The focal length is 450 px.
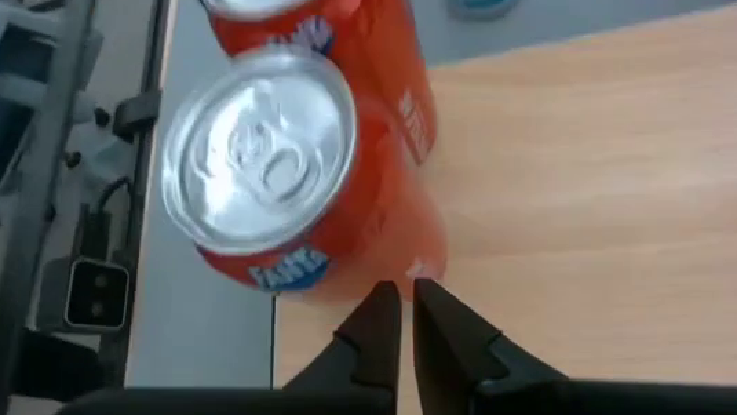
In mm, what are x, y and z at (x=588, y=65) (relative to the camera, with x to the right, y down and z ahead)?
(107, -69, 222)

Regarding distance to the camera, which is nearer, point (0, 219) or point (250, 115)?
point (250, 115)

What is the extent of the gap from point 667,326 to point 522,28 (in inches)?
7.73

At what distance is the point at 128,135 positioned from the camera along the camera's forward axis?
1.191ft

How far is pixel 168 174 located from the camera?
113 millimetres

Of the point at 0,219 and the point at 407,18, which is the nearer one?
the point at 407,18

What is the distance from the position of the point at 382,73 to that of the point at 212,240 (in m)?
0.083

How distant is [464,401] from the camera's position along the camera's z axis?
0.063 meters

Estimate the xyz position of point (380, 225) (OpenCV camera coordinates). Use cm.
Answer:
(0.3, 0.5, 11.6)

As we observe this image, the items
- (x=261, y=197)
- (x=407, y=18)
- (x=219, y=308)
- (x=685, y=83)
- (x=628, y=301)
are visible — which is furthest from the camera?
(x=219, y=308)

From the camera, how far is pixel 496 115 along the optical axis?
22.7cm

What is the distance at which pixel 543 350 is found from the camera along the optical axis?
7.35 inches

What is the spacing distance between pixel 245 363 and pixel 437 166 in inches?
6.43

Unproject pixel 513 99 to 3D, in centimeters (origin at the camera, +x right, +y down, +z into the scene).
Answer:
(7.2, -5.4, 22.7)

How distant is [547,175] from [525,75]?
5.6cm

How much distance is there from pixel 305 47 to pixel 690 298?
0.575 ft

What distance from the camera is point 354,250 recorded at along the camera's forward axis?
0.111 meters

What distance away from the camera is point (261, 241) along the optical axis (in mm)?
100

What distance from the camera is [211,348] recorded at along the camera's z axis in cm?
27.4

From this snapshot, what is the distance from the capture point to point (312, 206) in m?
0.100

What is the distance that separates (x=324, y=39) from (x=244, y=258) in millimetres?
67

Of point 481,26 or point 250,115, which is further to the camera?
point 481,26

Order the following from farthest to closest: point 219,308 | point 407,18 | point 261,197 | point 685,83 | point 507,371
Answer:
point 219,308 > point 685,83 > point 407,18 > point 261,197 > point 507,371
